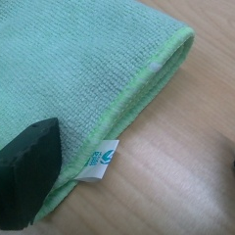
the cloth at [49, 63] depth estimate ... 10 cm
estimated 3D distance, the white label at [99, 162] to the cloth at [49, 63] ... 5 cm
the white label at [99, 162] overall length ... 2 cm
